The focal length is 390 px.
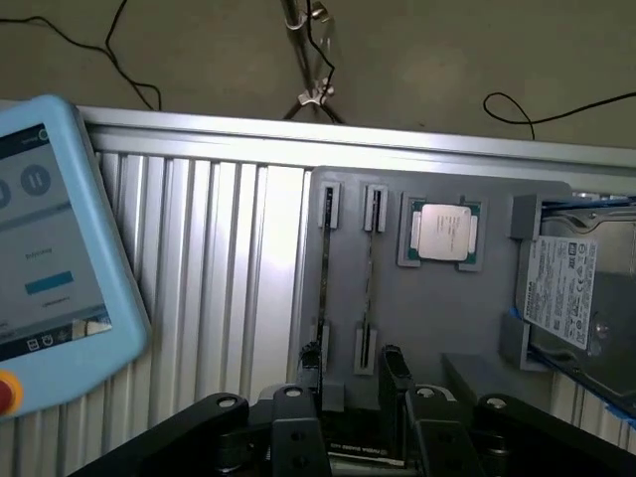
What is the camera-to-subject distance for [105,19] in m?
1.16

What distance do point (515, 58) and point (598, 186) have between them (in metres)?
1.03

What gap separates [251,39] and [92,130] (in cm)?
96.4

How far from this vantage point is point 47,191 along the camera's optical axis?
0.941 ft

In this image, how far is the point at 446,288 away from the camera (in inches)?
12.25

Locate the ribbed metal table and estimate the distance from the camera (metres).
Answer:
(219, 269), 0.325 metres

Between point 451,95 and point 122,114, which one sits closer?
point 122,114

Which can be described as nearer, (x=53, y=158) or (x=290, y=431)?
(x=290, y=431)

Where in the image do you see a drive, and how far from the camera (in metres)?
(560, 288), 0.242 metres

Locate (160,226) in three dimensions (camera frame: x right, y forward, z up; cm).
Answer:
(-13.1, 32.5, 1.4)

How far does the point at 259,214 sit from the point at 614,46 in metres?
1.34

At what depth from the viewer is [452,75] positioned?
1.14 m

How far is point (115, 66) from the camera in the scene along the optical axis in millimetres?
1161

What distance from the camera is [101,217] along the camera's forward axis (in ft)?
0.94

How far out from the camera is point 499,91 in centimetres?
114.1

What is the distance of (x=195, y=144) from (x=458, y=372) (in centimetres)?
26.7

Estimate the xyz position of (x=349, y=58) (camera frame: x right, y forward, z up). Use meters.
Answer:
(0.095, 1.148, 0.545)

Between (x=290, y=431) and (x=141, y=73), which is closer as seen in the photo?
(x=290, y=431)

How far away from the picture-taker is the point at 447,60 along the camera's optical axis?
114.3 centimetres

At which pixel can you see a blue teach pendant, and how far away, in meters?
(50, 248), 0.292 meters

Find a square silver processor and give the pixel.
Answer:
[443, 234]

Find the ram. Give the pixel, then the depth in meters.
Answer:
(326, 282), 0.313 meters
